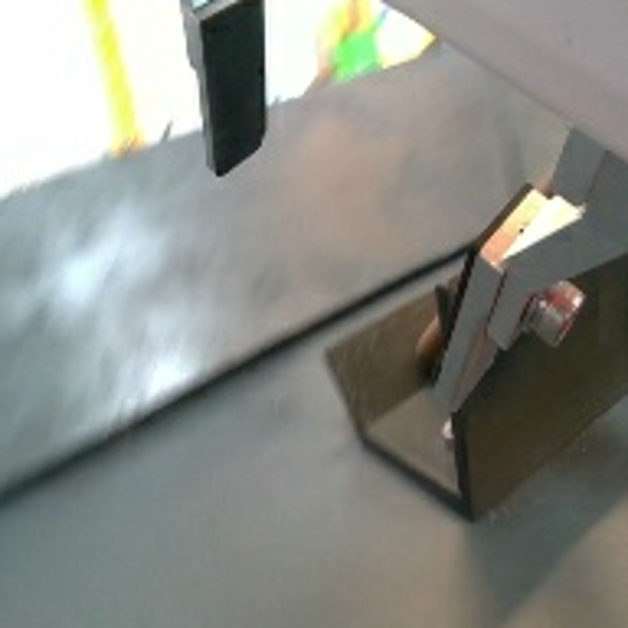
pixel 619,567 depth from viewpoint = 17.1 centimetres
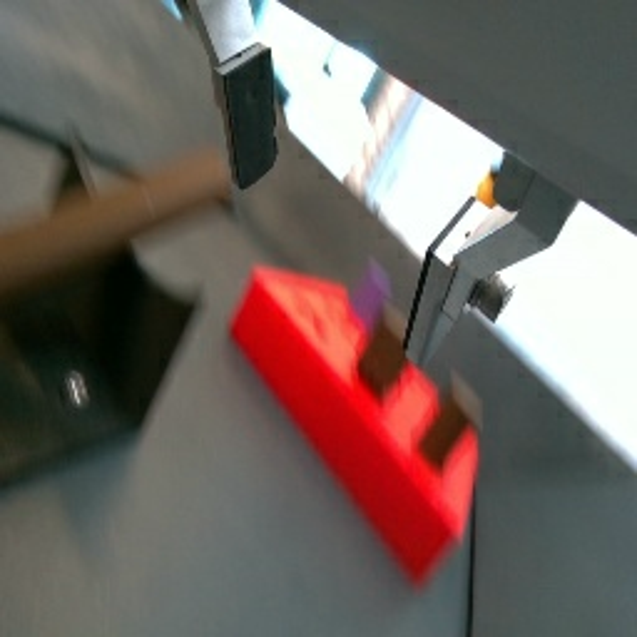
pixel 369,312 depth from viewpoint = 47.9 centimetres
